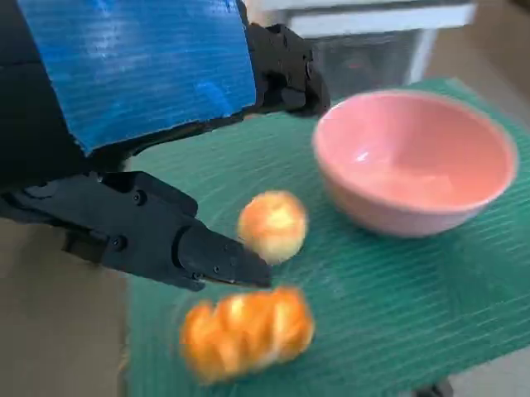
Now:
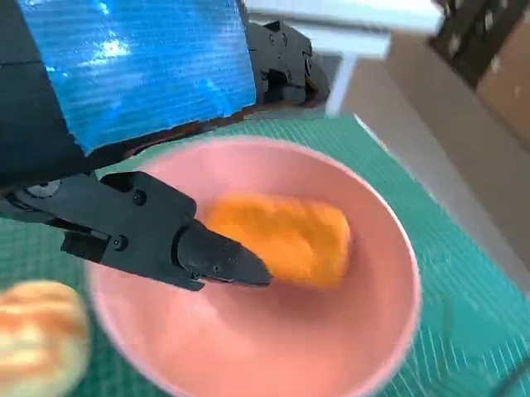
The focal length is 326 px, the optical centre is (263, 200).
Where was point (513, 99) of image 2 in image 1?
out of view
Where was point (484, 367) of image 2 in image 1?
out of view
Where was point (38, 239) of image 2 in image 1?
[235, 180]
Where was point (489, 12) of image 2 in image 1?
out of view
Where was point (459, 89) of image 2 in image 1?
out of view
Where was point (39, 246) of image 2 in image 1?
[237, 183]
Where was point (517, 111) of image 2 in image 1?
out of view
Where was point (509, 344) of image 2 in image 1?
out of view
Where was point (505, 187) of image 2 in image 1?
out of view
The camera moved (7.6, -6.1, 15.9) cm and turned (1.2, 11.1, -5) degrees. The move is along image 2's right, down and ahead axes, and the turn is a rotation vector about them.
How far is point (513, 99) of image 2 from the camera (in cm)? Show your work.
Match in image 1: out of view, so can't triangulate
Depth by eye ≈ 200.1 cm
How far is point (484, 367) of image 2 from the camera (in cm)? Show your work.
Match in image 1: out of view, so can't triangulate
Depth by eye ≈ 26.4 cm
